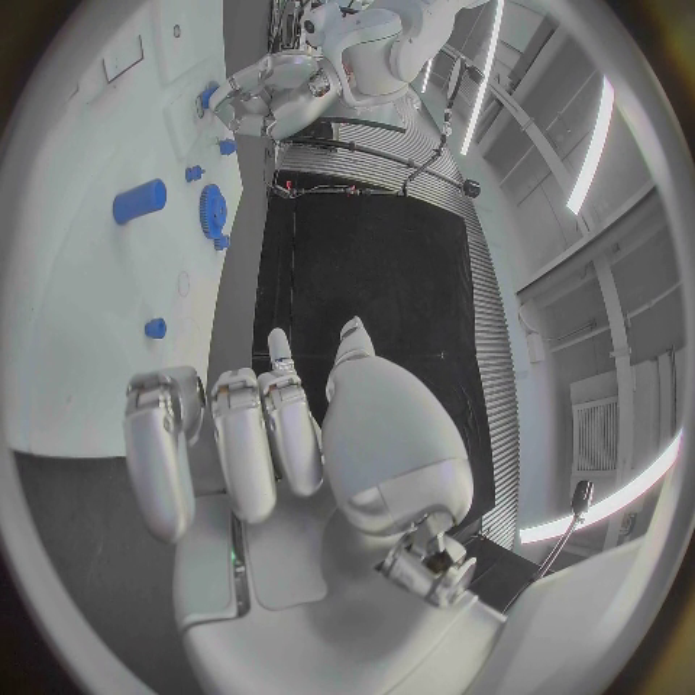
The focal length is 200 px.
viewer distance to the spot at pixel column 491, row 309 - 1371 mm
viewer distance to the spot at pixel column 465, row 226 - 1245 mm
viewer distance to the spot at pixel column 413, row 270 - 1088 mm
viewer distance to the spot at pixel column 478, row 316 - 1303 mm
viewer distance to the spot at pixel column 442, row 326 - 1134 mm
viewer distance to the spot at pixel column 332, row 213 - 970 mm
